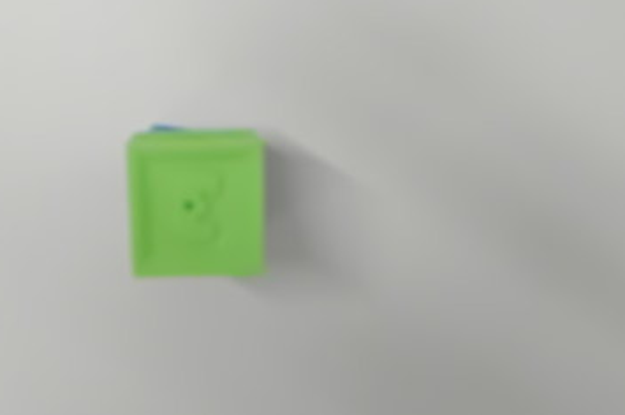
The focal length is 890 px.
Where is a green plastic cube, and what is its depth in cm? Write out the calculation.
Position in the image: (194, 178)
Edges: (131, 203), (263, 203)
Apparent size = 263 − 131 = 132 px
True size ≈ 5.4 cm
Depth = focal length × true size ÷ apparent size = 890 × 5.4 ÷ 132 = 36.4 cm
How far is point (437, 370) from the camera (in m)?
0.488
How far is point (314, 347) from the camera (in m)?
0.484
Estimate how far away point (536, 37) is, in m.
0.441
